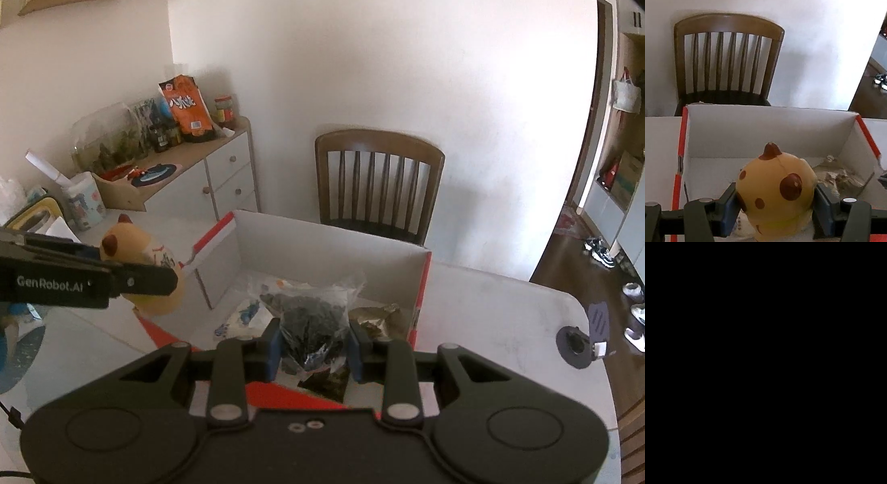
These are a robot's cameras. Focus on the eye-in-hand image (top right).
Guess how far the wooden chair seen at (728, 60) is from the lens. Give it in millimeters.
The depth is 1057 mm.
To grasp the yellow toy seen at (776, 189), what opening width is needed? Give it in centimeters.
The yellow toy seen at (776, 189): about 4.0 cm.
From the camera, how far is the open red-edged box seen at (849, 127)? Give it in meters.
0.413 m, roughly.
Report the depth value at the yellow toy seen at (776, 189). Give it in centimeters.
Estimated at 11.4 cm.
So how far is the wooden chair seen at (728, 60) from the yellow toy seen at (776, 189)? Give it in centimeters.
Around 102.2 cm, point to point.
